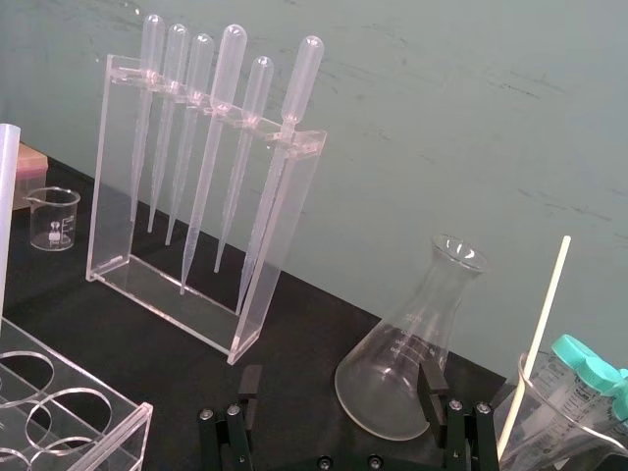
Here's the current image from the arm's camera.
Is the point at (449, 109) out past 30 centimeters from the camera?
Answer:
yes
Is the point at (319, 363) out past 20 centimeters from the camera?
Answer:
yes
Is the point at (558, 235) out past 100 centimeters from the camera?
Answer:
no
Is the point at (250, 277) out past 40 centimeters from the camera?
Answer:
no
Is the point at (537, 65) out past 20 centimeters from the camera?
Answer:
yes
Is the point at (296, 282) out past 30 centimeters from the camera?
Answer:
yes
